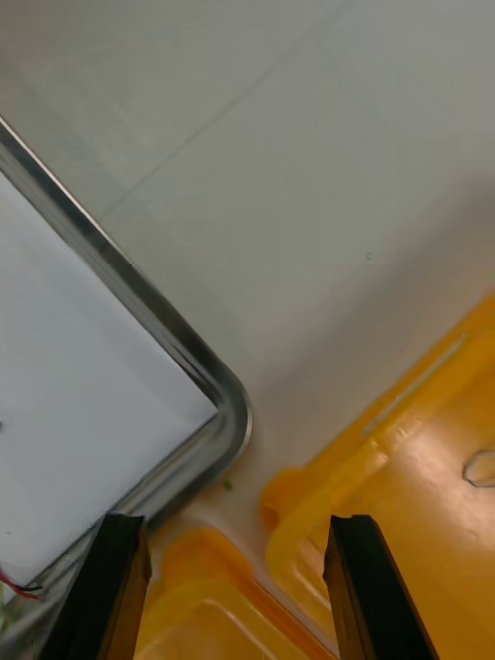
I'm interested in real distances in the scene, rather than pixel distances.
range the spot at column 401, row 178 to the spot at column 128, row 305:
21 cm.
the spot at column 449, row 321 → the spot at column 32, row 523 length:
32 cm.
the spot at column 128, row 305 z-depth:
27 cm.
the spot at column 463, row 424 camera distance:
30 cm.
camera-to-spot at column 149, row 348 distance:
27 cm.
